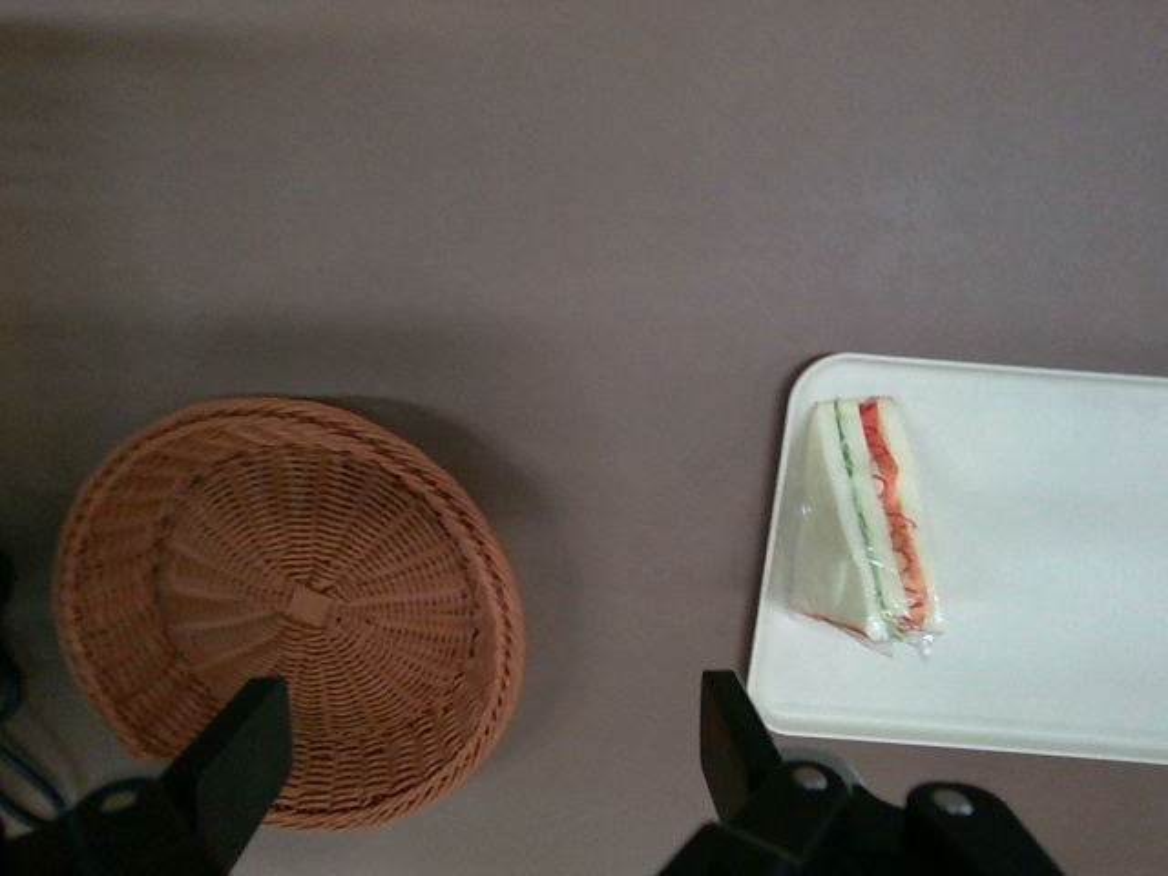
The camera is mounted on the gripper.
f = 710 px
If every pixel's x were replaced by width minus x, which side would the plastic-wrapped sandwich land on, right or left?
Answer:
Left
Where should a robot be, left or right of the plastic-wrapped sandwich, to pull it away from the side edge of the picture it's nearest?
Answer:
Left
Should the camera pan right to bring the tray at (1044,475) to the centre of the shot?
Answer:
Yes
